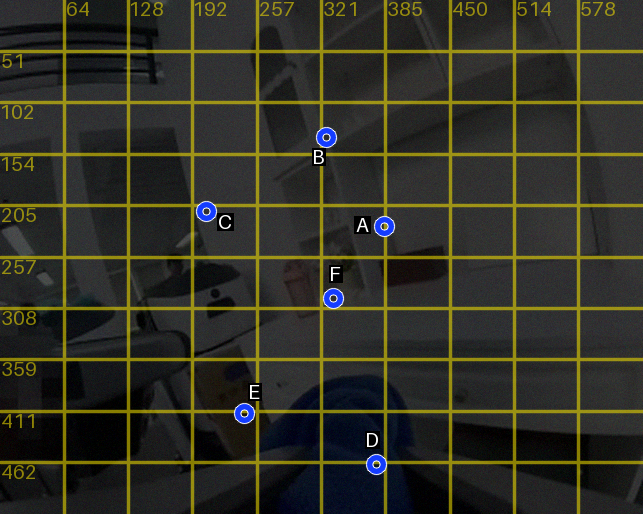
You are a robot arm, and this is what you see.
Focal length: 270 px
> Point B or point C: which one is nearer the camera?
point B
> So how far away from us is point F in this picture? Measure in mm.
1016 mm
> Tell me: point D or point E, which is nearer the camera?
point D
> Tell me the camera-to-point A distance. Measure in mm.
1039 mm
